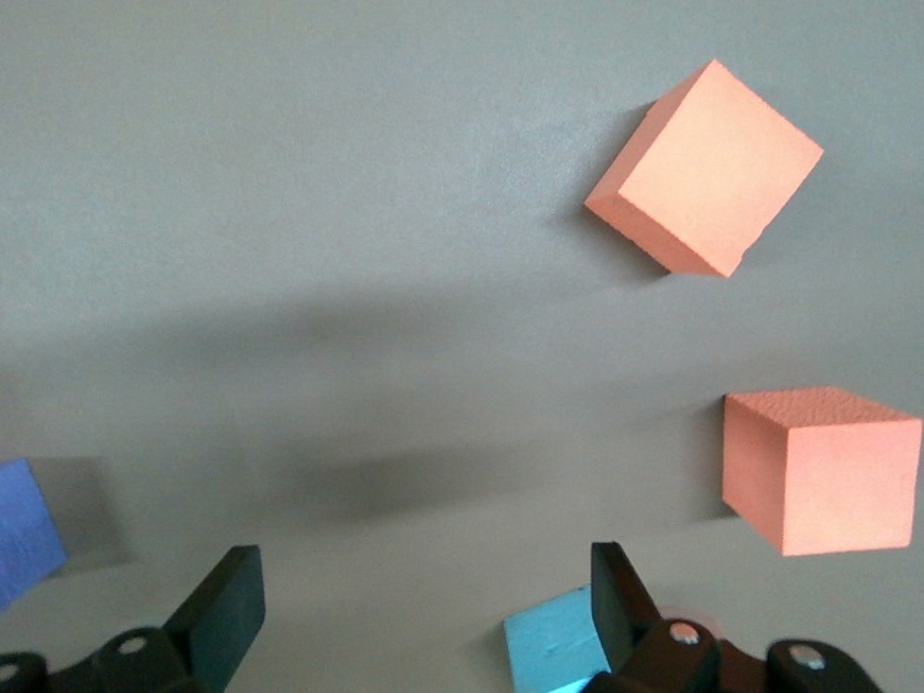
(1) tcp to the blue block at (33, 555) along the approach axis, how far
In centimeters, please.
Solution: 12 centimeters
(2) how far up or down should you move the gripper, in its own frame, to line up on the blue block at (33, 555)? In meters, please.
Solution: Down by 0.06 meters
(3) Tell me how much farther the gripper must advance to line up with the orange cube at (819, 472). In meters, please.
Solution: 0.08 meters
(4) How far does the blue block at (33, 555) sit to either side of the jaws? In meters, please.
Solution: Left by 0.21 meters
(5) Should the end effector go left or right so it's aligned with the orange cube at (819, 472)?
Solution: Right
